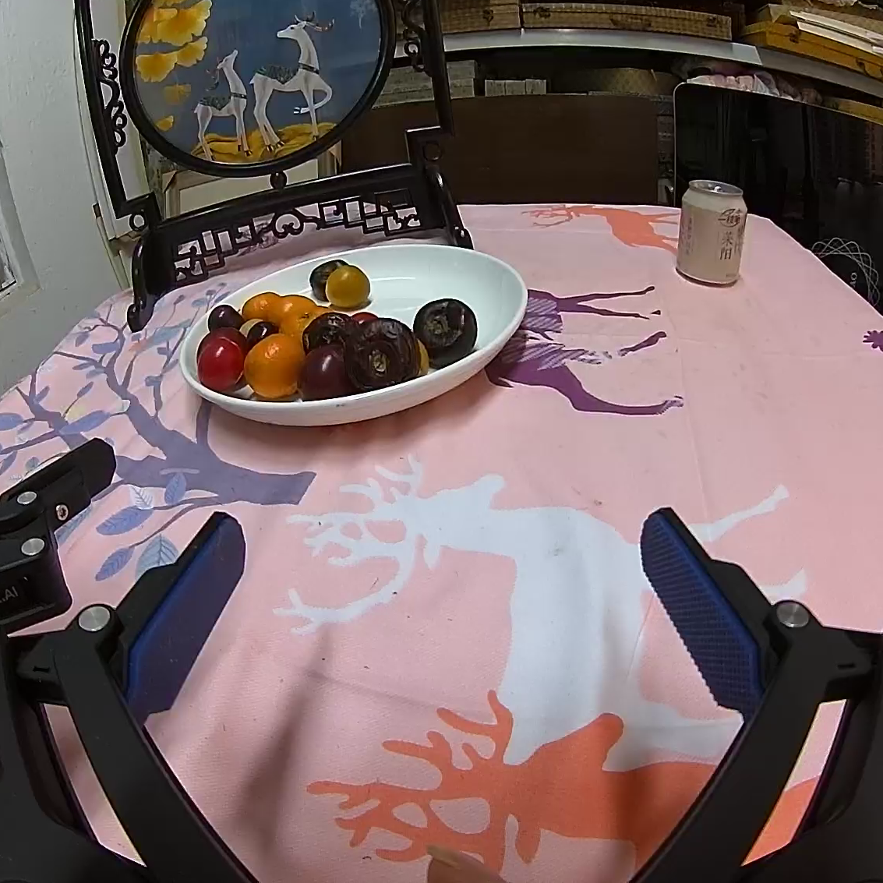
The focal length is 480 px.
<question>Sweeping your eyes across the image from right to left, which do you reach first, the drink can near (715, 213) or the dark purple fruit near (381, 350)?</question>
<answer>The drink can.</answer>
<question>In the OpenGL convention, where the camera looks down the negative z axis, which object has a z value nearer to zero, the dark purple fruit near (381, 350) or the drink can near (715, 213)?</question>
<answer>The dark purple fruit.</answer>
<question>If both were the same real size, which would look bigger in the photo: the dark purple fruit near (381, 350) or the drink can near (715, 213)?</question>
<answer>The dark purple fruit.</answer>
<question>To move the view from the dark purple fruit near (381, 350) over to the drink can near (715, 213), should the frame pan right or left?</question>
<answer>Right.</answer>
